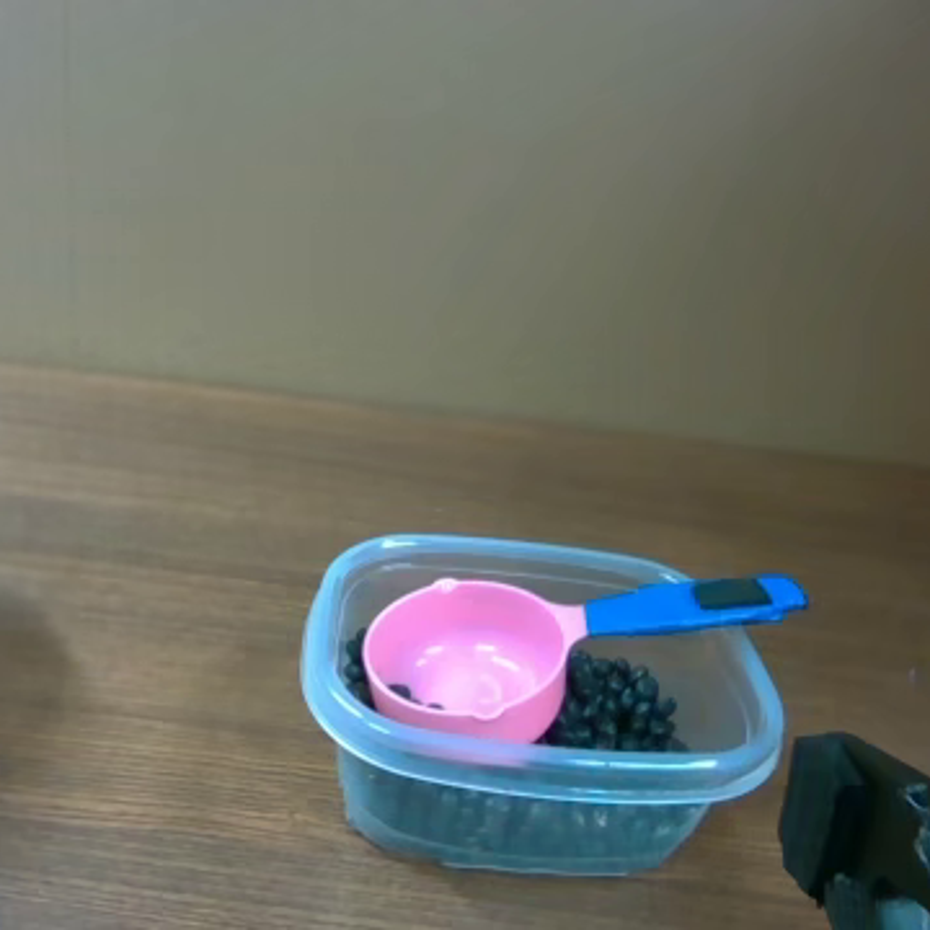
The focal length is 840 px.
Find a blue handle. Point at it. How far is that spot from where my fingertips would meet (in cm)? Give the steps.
Where the fingertips would meet: at (400, 770), depth ~ 9.5 cm
Blue handle: at (696, 605), depth ~ 30.1 cm
Forward = object depth - fingertip depth = 30.1 - 9.5 = 20.6 cm
Right of the fingertips ~ 10.6 cm
Down from the fingertips ~ 1.7 cm
Distance = sqrt(forward**2 + right**2 + down**2) = sqrt(20.6**2 + 10.6**2 + 1.7**2) = 23.2 cm
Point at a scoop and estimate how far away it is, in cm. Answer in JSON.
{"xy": [471, 641], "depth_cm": 32.3}
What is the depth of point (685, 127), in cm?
54.6
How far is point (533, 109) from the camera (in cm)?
54.1
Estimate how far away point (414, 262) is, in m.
0.589
